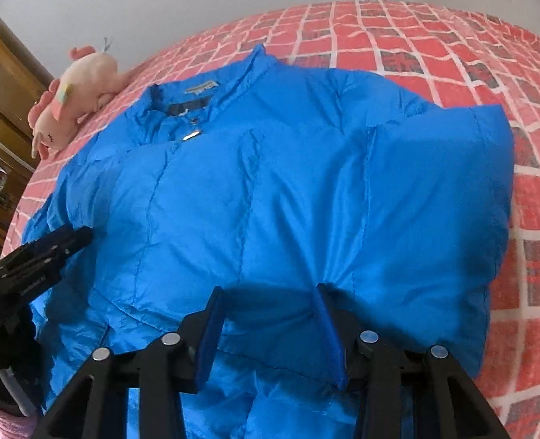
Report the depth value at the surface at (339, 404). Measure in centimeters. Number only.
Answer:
8.2
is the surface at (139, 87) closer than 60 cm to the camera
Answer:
Yep.
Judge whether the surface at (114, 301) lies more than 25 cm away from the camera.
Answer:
Nope.
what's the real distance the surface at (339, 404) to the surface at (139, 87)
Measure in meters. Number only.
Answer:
0.523
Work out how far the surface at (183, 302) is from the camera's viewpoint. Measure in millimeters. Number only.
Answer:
124
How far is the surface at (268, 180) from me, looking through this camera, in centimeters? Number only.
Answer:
13.6
